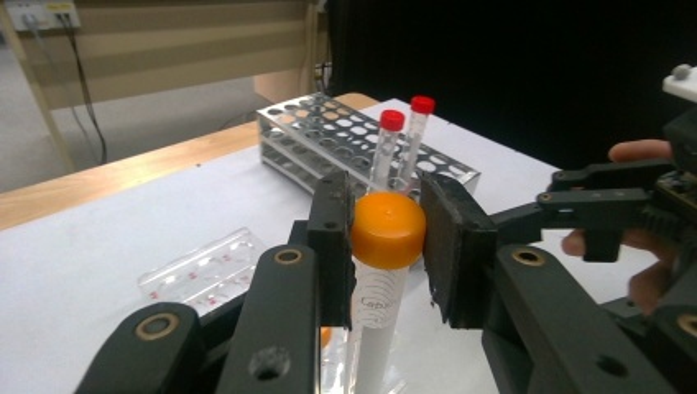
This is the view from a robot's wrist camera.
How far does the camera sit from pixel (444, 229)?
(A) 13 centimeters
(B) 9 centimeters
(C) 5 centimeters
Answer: (B)
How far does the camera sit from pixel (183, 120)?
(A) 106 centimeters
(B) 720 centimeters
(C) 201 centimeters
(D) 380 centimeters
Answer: (C)
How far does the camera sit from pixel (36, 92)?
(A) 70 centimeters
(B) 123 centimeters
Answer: (B)
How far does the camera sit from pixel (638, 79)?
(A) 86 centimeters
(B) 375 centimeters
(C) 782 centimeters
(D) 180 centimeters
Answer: (A)
